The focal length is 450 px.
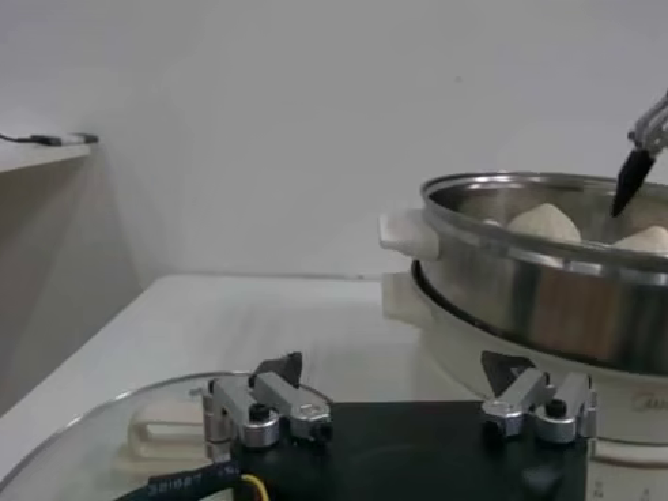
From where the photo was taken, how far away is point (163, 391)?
0.467 metres

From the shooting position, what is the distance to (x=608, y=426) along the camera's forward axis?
26.6cm

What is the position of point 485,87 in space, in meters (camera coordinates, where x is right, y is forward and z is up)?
(0.221, 0.636, 0.237)

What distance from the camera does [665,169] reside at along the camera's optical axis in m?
0.655

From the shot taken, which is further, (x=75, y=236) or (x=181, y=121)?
(x=75, y=236)

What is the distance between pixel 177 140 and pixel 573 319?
620mm

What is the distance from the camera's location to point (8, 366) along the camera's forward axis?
0.855 metres

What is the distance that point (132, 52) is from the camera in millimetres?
661

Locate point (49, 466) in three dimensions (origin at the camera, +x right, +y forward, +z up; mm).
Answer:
(-231, 380, -176)

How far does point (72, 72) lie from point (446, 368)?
67.1 centimetres

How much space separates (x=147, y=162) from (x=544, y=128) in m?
0.609

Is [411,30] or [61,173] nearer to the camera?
[411,30]

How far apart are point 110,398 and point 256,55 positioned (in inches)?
18.82

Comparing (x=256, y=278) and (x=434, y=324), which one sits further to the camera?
(x=256, y=278)

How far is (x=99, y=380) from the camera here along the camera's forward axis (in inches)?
19.29

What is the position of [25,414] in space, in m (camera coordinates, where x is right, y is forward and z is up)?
(-0.292, 0.445, -0.156)

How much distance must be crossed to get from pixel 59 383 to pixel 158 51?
1.499ft

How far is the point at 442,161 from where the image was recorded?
2.224 feet

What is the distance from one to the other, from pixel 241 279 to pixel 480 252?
52.3 centimetres

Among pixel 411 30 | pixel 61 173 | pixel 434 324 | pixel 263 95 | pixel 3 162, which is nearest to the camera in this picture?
pixel 434 324

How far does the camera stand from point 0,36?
2.194ft

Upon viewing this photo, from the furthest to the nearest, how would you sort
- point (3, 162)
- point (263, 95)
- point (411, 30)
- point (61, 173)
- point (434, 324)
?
1. point (61, 173)
2. point (263, 95)
3. point (411, 30)
4. point (3, 162)
5. point (434, 324)

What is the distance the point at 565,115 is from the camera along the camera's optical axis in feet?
2.098
